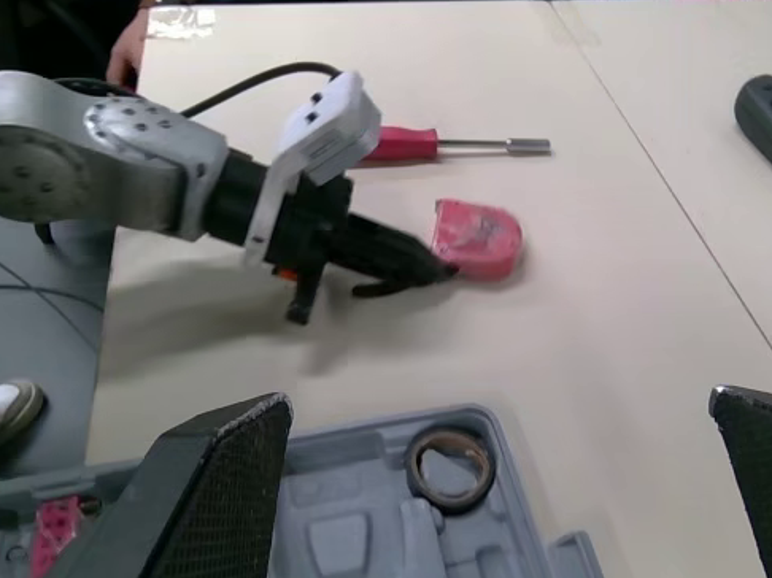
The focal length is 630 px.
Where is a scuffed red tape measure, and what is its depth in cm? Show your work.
Pixel: (478, 238)
Edge pixels: (434, 234), (519, 250)
Size in the image = √((519 - 434)² + (250 - 234)²) = 86 px
True size ≈ 5.5 cm
Depth = focal length · true size / size in the image = 630 · 5.5 / 86 = 40.3 cm
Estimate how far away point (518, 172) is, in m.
0.465
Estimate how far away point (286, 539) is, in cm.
28.0
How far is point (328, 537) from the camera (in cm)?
28.3
